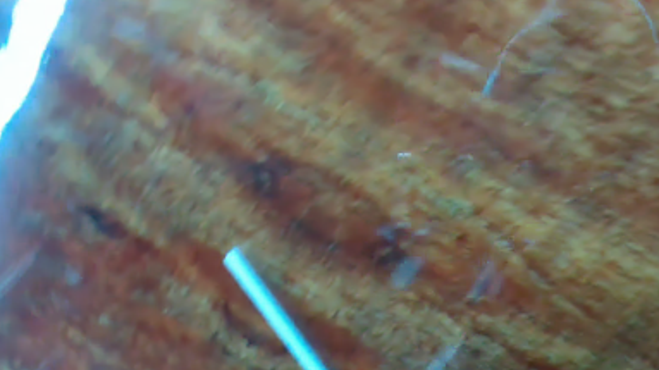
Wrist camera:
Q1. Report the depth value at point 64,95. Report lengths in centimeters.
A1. 30.9 cm

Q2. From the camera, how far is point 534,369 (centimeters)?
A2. 28.2 cm

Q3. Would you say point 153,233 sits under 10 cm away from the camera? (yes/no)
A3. No

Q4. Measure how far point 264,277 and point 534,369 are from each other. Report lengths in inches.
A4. 4.3 in

